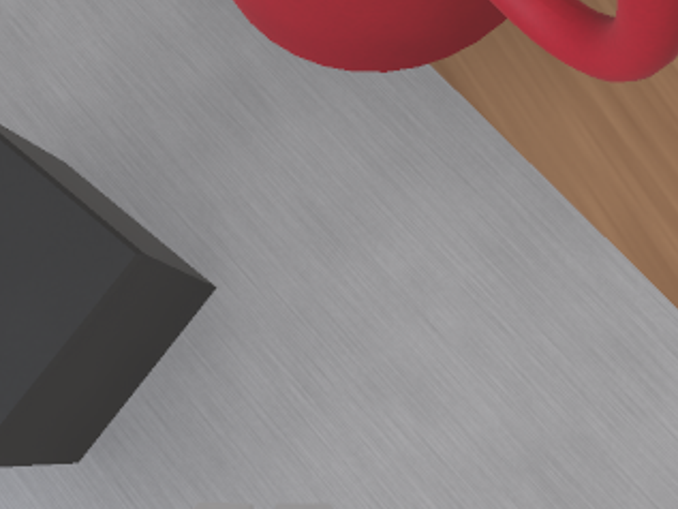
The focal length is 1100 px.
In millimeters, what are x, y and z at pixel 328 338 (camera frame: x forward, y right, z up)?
(207, -2, -16)

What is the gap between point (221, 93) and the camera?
0.219 meters

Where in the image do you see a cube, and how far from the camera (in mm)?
[7,298], 174 mm

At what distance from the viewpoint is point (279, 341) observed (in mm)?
209

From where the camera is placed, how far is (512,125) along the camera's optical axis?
208 mm

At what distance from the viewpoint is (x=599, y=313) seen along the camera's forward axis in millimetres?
199

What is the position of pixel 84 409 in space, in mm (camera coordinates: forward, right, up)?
(195, -44, -27)

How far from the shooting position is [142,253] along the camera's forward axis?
17.2cm

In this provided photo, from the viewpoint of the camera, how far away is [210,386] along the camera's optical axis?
21.0 cm

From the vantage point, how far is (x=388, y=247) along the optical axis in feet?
0.682

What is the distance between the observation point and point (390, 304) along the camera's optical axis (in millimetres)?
206
